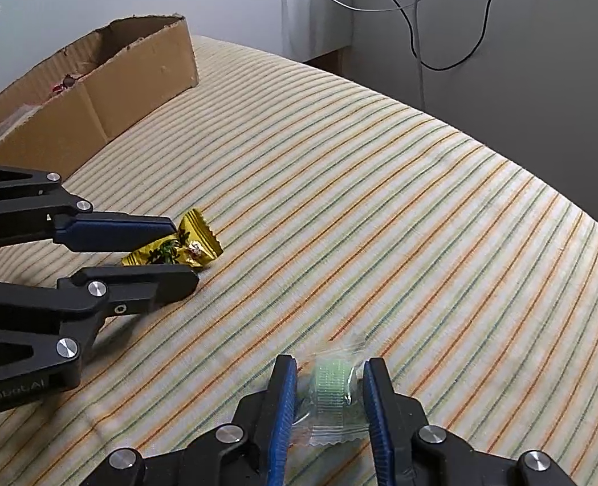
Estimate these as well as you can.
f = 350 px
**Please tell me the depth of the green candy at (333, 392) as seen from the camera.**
Maybe 10.6 centimeters.

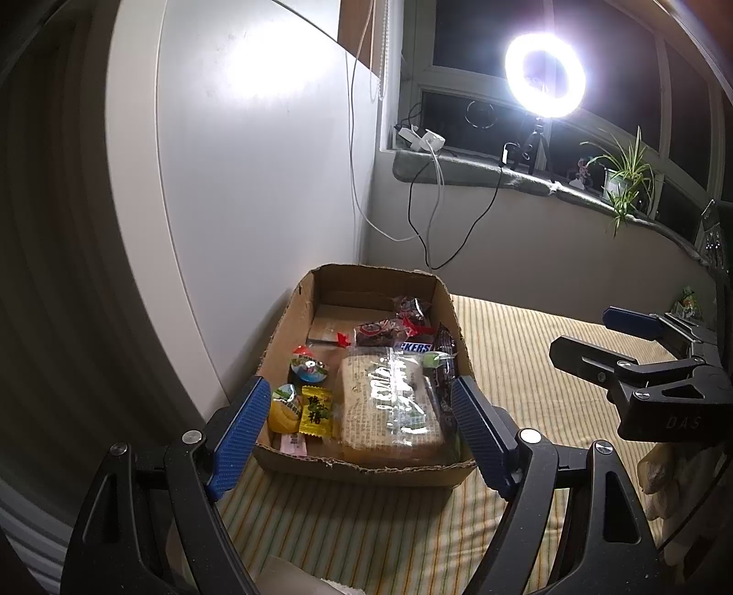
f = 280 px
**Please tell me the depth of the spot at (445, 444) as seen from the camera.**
Maybe 19.0 centimeters.

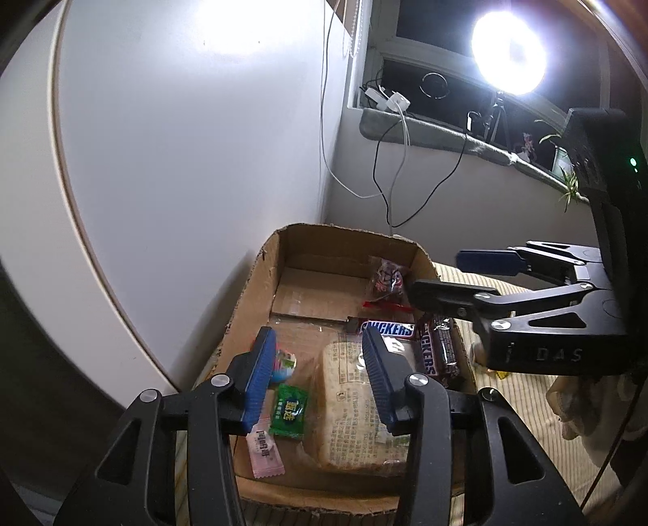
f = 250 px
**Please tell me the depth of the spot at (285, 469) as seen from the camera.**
Maybe 12.8 centimeters.

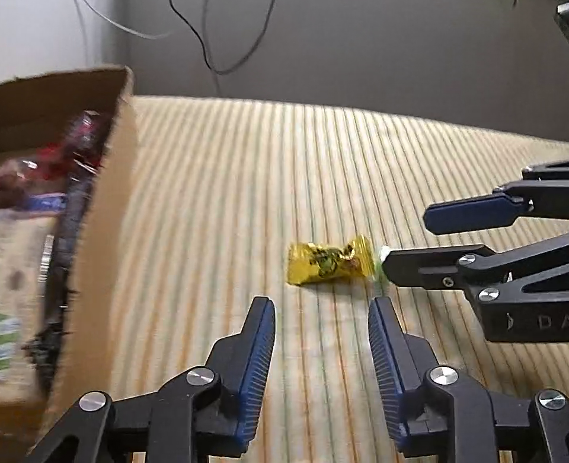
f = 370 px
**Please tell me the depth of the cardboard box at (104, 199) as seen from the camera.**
Maybe 15.7 centimeters.

